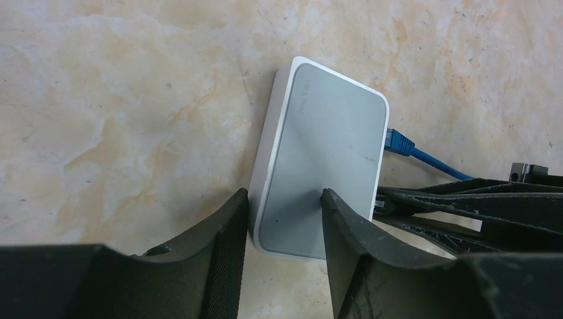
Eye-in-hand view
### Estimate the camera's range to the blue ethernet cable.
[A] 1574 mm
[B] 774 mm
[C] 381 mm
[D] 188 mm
D

